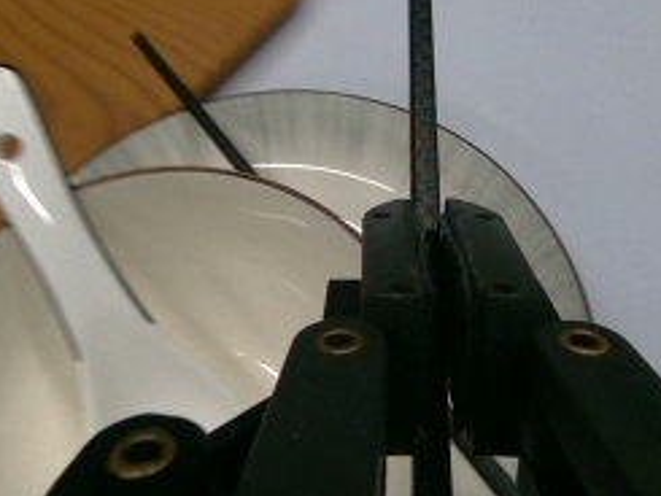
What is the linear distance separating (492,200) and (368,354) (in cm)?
13.3

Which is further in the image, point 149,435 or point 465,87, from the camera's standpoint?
point 465,87

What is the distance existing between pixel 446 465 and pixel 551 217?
0.503 ft

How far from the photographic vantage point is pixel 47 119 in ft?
0.78

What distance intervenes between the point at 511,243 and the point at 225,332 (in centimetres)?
10.7

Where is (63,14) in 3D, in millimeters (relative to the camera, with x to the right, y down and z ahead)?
(-116, -102, 260)

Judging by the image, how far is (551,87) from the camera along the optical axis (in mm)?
243

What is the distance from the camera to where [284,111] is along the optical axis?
0.678 ft

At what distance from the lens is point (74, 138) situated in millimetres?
232

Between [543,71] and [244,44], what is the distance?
0.13m

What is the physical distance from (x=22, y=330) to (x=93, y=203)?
0.107 ft

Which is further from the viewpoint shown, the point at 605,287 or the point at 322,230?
the point at 605,287

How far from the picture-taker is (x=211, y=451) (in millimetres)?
65

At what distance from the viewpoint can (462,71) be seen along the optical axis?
247 mm

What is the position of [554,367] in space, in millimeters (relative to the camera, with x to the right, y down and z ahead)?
(26, 14, 67)

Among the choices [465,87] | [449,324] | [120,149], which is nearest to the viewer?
[449,324]

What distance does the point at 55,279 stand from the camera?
13.6 centimetres

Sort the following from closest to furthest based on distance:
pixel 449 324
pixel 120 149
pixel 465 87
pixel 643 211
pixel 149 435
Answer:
pixel 149 435 → pixel 449 324 → pixel 120 149 → pixel 643 211 → pixel 465 87

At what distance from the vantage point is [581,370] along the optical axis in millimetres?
65

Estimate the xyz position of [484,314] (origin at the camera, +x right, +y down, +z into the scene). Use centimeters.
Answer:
(2.1, 0.9, 7.7)

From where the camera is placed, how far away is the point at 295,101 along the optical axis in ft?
0.67

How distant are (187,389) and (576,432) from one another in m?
0.11

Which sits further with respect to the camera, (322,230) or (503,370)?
(322,230)
